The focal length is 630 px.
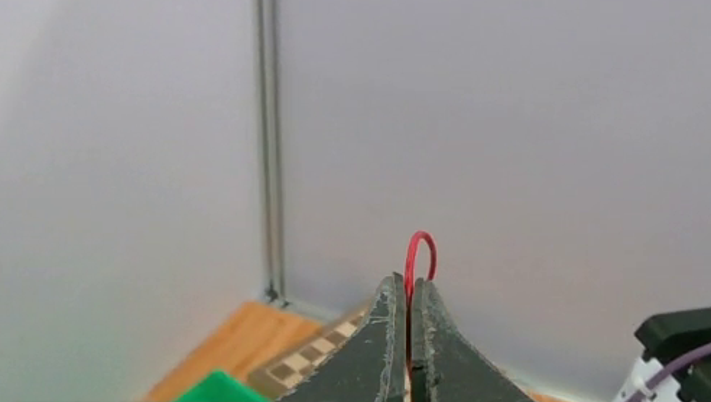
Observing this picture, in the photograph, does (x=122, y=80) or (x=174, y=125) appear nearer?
(x=122, y=80)

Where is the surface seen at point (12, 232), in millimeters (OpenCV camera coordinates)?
(-360, 33, 691)

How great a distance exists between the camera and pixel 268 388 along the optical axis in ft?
3.078

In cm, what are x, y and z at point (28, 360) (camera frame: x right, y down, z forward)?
(-37.5, 18.5, 74.9)

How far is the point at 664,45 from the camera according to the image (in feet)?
2.490

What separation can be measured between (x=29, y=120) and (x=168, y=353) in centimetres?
44.9

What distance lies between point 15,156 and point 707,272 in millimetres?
886

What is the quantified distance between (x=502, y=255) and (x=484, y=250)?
29mm

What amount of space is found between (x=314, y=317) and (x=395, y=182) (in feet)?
1.058

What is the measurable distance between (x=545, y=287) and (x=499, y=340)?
0.478 feet

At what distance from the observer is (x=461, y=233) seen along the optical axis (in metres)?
1.009

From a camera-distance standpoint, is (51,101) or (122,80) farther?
(122,80)

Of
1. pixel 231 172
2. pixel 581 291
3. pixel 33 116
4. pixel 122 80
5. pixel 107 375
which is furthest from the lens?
pixel 231 172

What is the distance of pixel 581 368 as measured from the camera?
1013mm

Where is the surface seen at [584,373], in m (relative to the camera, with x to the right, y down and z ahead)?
(0.387, 0.292, 1.016)

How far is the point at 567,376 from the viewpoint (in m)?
1.034

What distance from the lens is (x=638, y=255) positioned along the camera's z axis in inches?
34.99

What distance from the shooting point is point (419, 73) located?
0.924m

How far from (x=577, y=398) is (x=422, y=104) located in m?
0.550

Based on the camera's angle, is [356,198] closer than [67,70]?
No

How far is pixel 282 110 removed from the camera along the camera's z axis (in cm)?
106.3

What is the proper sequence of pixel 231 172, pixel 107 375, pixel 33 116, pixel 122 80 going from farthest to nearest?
pixel 231 172, pixel 107 375, pixel 122 80, pixel 33 116

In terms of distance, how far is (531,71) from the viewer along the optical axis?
85.0 centimetres
